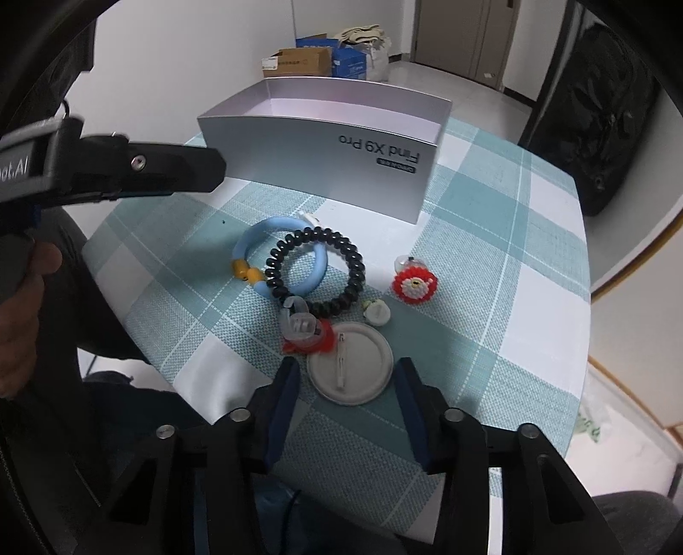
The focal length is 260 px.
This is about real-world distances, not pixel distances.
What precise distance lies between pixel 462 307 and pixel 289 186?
148 millimetres

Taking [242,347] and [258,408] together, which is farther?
[242,347]

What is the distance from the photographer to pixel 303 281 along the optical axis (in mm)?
141

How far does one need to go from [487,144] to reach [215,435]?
333 mm

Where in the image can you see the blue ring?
(282, 265)

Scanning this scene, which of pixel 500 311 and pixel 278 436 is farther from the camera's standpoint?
pixel 500 311

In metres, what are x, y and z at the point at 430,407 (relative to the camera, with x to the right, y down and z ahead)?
(0.027, 0.038, 0.080)

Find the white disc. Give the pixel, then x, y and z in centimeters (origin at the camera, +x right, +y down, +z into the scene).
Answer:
(350, 367), at (0.1, 3.4, 12.3)

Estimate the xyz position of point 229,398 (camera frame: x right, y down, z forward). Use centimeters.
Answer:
(-6.0, 5.2, 11.7)

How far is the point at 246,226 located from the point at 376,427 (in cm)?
14.9

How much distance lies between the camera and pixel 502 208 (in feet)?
0.590

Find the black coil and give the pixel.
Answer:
(314,271)

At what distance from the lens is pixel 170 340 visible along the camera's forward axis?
0.129 metres

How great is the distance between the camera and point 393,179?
0.474ft

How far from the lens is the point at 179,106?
2.059 feet

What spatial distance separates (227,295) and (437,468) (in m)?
0.137

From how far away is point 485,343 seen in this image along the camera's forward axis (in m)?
0.130

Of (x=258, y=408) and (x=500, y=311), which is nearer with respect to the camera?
(x=258, y=408)

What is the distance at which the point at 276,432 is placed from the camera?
74 mm

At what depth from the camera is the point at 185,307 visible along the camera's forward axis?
0.459 feet
